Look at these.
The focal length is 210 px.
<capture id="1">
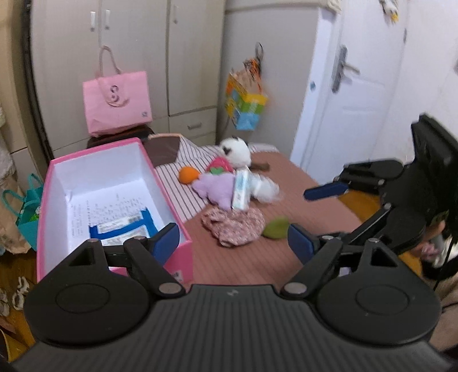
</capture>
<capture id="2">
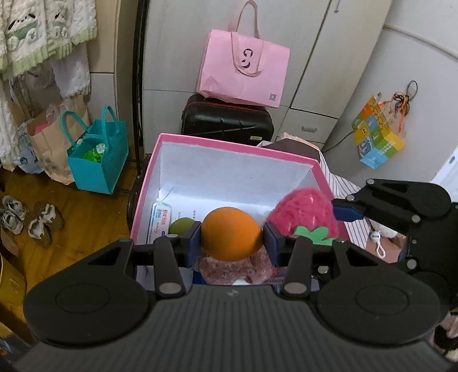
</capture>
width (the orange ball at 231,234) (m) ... 0.038
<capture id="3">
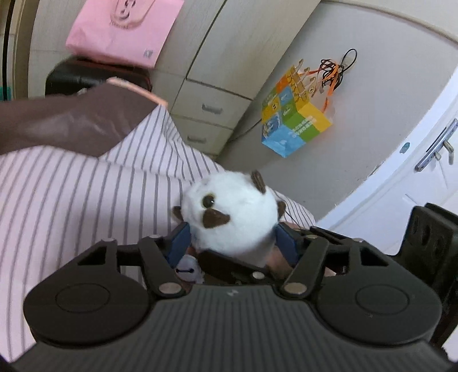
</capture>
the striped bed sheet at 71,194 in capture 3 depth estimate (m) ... 0.139
